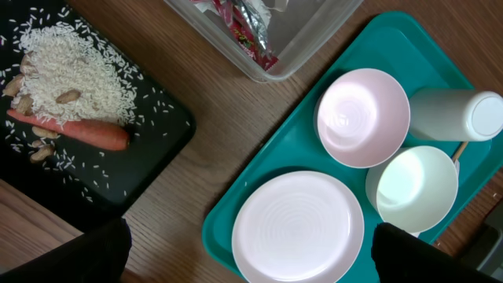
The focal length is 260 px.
Looking down the gripper's axis, the fingertips are behind the cup seen at (454, 114) by 0.208 m.
The side offset from the fingertips to the black tray seen at (134, 166) works out to 0.149 m to the left.
For the fingertips to be even with the carrot seen at (98, 133), the arm must advance 0.190 m.
The sideways correction needed to align the end effector with the cup seen at (454, 114) is 0.236 m to the right.
To center on the pink bowl seen at (362, 118), the arm must translate right.
The carrot seen at (98, 133) is positioned to the gripper's left.
